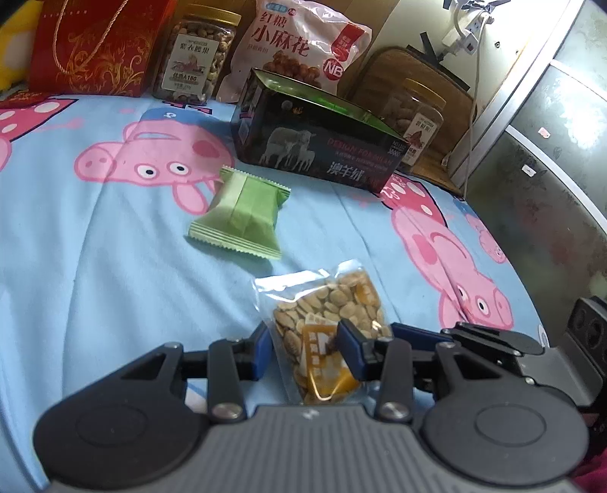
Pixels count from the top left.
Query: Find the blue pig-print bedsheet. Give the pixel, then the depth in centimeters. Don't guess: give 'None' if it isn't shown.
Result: (95, 265), 13.3 cm
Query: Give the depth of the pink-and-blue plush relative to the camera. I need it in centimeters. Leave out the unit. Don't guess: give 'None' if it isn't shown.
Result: None
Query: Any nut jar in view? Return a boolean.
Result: True
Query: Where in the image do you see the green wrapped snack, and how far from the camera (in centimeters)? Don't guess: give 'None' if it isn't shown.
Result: (242, 212), 19.0 cm
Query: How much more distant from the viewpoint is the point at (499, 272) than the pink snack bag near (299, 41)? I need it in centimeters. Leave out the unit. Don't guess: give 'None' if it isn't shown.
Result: 6.5
